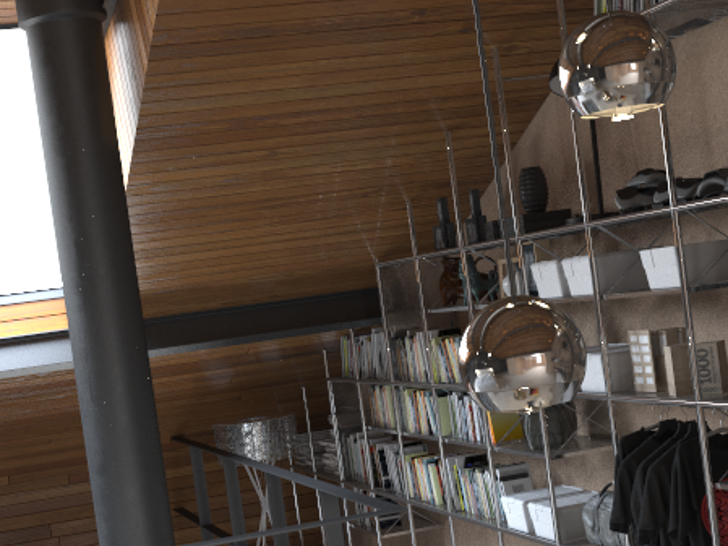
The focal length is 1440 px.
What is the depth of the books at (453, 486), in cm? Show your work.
Endpoints: (460, 453), (453, 510)
True size: about 26.0 cm
Size in the image = sqrt((460 - 453)^2 + (510 - 453)^2) = 57 px
Depth = focal length * true size / size in the image = 1440 * 26.0 / 57 = 656.8 cm
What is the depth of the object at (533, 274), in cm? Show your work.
Endpoints: (540, 248), (530, 293)
True size: about 17.7 cm
Size in the image = sqrt((540 - 530)^2 + (293 - 248)^2) = 46 px
Depth = focal length * true size / size in the image = 1440 * 17.7 / 46 = 554.1 cm
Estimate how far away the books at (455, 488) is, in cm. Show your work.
Endpoints: (460, 453), (454, 511)
True size: about 26.0 cm
Size in the image = sqrt((460 - 454)^2 + (511 - 453)^2) = 58 px
Depth = focal length * true size / size in the image = 1440 * 26.0 / 58 = 645.5 cm
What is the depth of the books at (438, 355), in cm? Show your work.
Endpoints: (436, 334), (436, 383)
True size: about 22.2 cm
Size in the image = 383 - 334 = 49 px
Depth = focal length * true size / size in the image = 1440 * 22.2 / 49 = 652.4 cm
